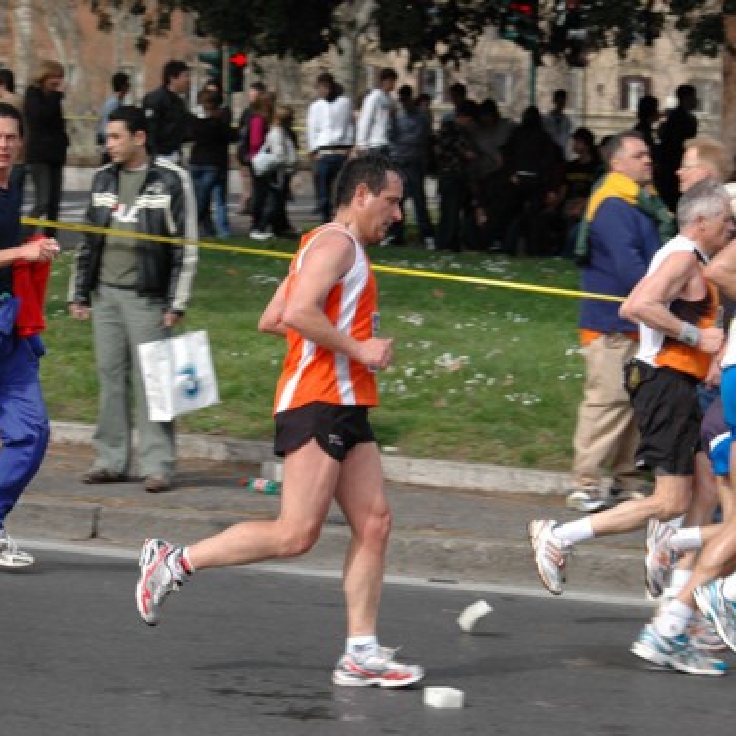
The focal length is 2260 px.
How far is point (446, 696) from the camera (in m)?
7.293
